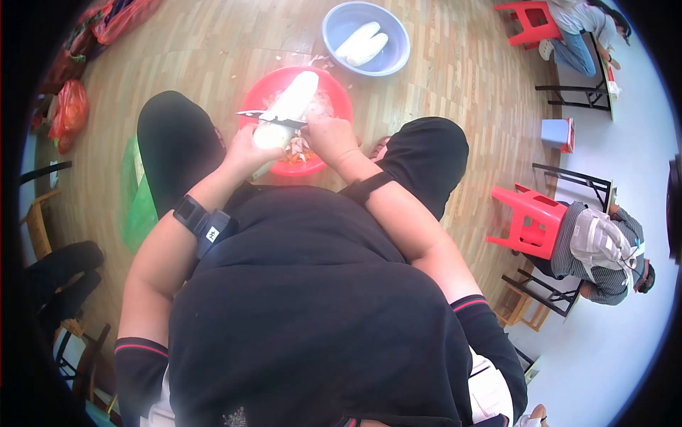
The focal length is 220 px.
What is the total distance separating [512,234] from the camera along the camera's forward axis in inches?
38.96

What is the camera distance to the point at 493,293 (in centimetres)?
144.7

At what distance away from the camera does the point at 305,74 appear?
0.38m

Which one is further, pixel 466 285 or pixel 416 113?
pixel 416 113

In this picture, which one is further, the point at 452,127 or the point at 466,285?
the point at 452,127

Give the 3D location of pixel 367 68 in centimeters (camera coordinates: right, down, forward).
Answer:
(5.6, -52.1, 69.0)

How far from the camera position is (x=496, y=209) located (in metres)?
1.14

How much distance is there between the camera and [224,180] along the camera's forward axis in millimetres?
258

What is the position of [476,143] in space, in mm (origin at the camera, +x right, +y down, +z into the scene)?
(625, -333, 946)

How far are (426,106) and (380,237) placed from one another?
2.397 feet

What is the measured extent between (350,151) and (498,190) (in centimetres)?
106.2

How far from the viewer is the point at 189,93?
486 millimetres

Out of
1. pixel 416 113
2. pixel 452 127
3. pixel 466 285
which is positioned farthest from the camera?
pixel 416 113

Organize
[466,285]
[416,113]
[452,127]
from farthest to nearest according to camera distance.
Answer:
[416,113], [452,127], [466,285]

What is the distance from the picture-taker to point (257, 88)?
0.49 metres

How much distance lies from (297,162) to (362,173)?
0.37 m

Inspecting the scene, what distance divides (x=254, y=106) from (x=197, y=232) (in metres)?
0.45

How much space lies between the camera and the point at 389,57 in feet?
2.10

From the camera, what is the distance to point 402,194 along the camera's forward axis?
1.058 ft

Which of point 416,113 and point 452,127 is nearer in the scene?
point 452,127

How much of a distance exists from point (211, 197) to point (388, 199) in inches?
9.86

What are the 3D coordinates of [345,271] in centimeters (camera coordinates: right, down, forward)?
(-0.6, 5.1, 17.5)

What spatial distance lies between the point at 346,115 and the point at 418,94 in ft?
1.22
